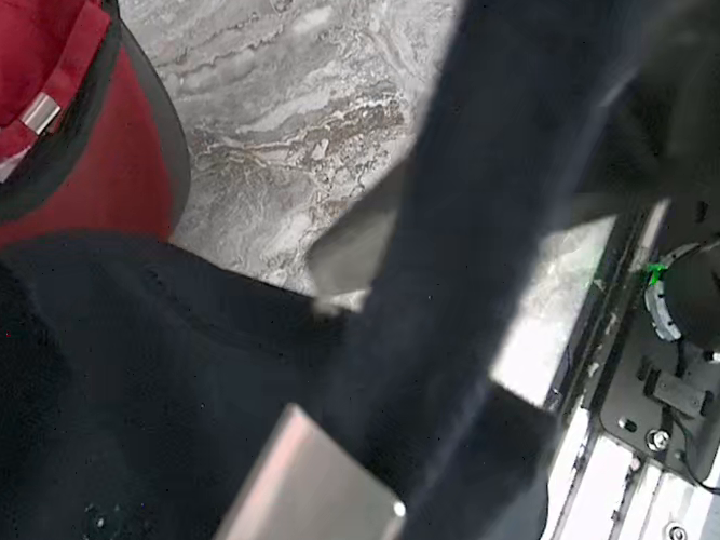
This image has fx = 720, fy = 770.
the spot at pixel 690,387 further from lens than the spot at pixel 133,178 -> yes
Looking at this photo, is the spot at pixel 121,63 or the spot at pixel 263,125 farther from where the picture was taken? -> The spot at pixel 263,125 is deeper.
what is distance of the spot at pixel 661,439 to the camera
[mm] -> It's about 463 mm away.
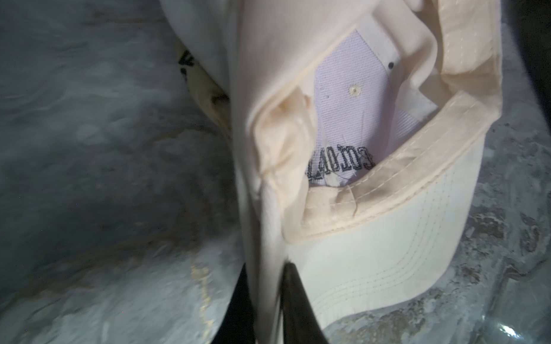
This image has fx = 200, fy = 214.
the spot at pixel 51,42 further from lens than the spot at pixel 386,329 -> no
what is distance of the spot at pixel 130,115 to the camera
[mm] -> It's about 118 mm away.
